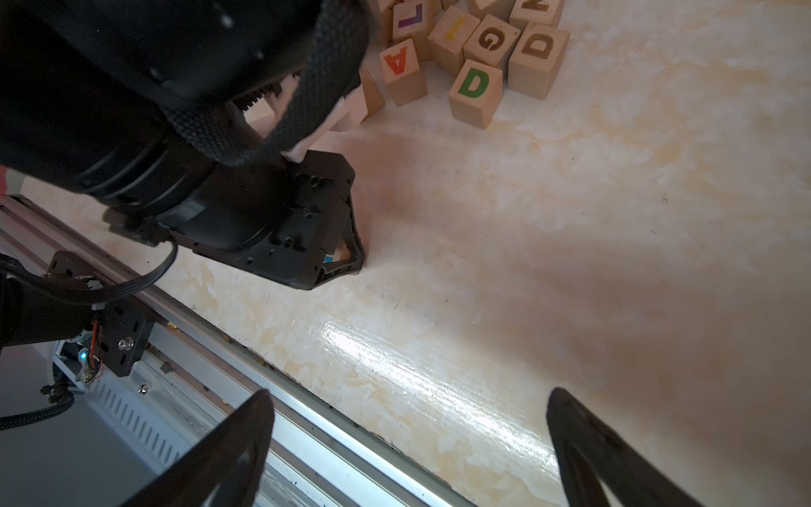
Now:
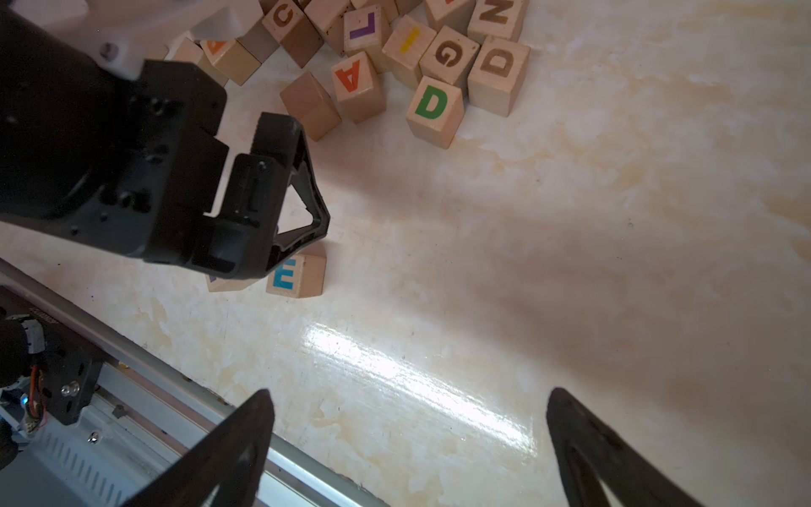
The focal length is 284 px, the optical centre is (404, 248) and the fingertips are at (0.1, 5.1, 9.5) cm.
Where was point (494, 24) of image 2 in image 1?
[535, 12]
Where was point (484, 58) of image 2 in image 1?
[525, 43]
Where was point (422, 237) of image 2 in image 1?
[457, 210]
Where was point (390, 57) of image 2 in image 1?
[435, 43]
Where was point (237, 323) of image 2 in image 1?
[280, 288]
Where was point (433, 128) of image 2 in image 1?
[474, 106]
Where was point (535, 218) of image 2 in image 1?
[569, 194]
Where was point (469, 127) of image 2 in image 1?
[507, 109]
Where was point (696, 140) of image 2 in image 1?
[734, 120]
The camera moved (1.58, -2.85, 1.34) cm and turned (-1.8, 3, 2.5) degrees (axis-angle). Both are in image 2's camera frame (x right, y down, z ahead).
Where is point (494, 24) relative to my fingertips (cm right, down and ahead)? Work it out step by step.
Same point in image 1: (535, 12)
Lens distortion: small
With the camera's turn undone = (535, 12) rotated by (1.8, -3, -2.5) degrees = (510, -3)
Disparity in y = -3 − 24 = -27 px
Pixels from centre = -3 − 248 = -251 px
Depth = (focal length × move down − pixels from centre × move ahead) ÷ disparity = (284 × (-2.85) − (-251) × 1.34) ÷ (-27) = (-809.4 − (-336.34)) ÷ (-27) = -473.06 ÷ (-27) = 17.5 cm
Right of the camera ≈ 5.5 cm
Down from the camera ≈ -12.8 cm
From the fingertips = (right, down, depth) − fingertips = (5.5, -12.8, 17.5) − (0.1, 5.1, 9.5) = (5.4, -17.9, 8.0) cm
Between the fingers? no
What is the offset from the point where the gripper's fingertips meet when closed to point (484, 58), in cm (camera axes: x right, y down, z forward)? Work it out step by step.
Same point in image 1: (525, 43)
Lens distortion: small
With the camera's turn undone = (525, 43) rotated by (1.8, -3, -2.5) degrees = (501, 29)
Disparity in y = 29 − 58 = -29 px
Pixels from centre = 29 − 248 = -219 px
Depth = (focal length × move down − pixels from centre × move ahead) ÷ disparity = (284 × (-2.85) − (-219) × 1.34) ÷ (-29) = (-809.4 − (-293.46)) ÷ (-29) = -515.94 ÷ (-29) = 17.8 cm
Right of the camera ≈ 5.0 cm
Down from the camera ≈ -11.1 cm
From the fingertips = (right, down, depth) − fingertips = (5.0, -11.1, 17.8) − (0.1, 5.1, 9.5) = (4.9, -16.2, 8.3) cm
Between the fingers? no
